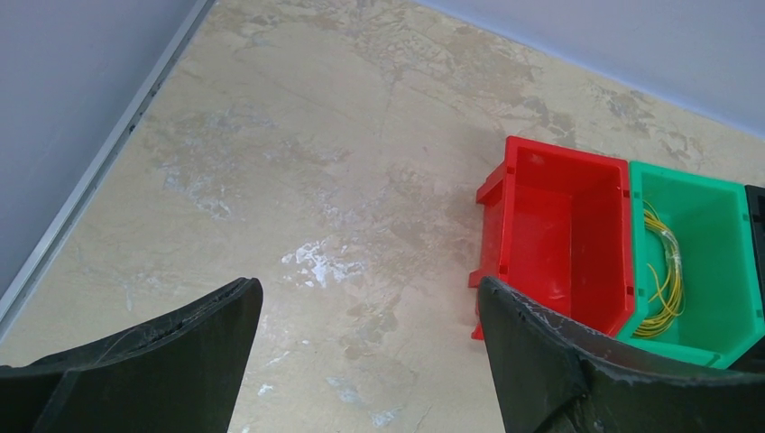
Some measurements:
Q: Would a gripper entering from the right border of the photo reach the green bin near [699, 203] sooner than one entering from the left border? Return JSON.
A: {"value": "yes"}
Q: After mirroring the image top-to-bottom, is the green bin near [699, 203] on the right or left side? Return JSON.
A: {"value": "right"}
